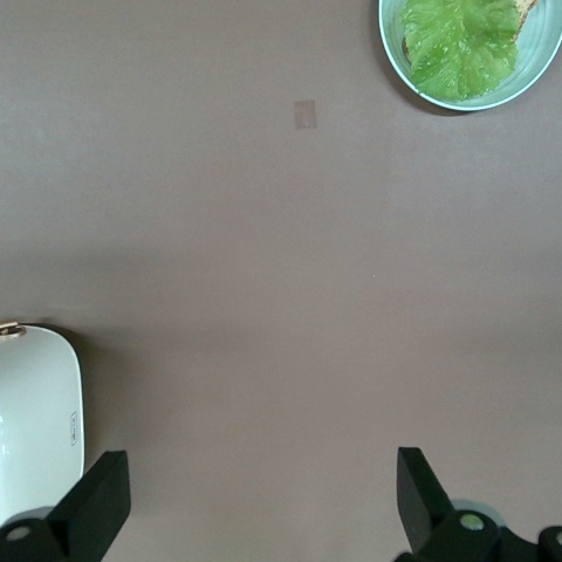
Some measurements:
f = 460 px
If the gripper were to line up with the toaster seen at (0, 433), would it shift left or right?
[A] right
[B] left
=> B
What is the depth gap between the gripper fingertips and the toaster seen at (0, 433), along the approach direction only?
[A] 9.5cm
[B] 14.9cm
[C] 23.4cm
=> C
